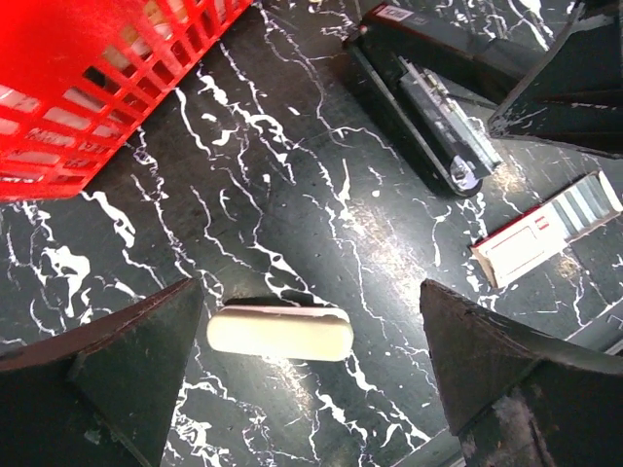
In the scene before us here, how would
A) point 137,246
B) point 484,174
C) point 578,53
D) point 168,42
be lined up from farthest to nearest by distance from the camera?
point 137,246
point 484,174
point 168,42
point 578,53

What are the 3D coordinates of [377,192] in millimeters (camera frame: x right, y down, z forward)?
(53, -37, 314)

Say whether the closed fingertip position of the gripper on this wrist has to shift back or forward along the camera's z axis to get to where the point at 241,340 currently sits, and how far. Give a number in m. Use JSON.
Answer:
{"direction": "forward", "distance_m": 0.118}

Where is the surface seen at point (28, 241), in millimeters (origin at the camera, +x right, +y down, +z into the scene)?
(-230, 4, 303)

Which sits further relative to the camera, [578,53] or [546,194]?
[546,194]

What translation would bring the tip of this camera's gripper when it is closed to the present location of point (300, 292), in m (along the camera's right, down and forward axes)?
(-0.008, 0.026, 0.163)

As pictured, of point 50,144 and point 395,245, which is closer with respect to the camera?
point 50,144

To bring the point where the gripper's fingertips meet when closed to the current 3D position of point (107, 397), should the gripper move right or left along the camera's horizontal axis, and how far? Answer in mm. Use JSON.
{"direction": "left", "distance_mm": 43}

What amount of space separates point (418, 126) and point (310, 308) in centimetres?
16.0

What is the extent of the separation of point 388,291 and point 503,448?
9.12 inches

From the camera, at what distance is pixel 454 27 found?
0.757 feet

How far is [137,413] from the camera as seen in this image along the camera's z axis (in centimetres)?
9.7

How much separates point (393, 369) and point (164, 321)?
0.808 ft

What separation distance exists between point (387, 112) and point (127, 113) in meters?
0.199

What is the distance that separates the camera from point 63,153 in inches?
9.23

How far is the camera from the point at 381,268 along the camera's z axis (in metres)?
0.314

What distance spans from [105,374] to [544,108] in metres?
0.220

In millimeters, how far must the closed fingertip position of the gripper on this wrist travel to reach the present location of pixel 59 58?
158

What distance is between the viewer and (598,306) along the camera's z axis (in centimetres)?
32.2

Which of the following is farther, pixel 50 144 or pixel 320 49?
pixel 320 49

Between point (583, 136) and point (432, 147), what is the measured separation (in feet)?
0.323

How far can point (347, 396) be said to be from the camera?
314 mm

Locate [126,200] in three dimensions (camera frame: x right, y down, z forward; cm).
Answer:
(-15.2, -2.9, 30.6)

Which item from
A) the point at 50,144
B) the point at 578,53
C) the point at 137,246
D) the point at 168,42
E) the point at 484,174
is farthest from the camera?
the point at 137,246

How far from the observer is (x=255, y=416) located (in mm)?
311

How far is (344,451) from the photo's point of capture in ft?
1.031

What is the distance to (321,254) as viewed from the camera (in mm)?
313
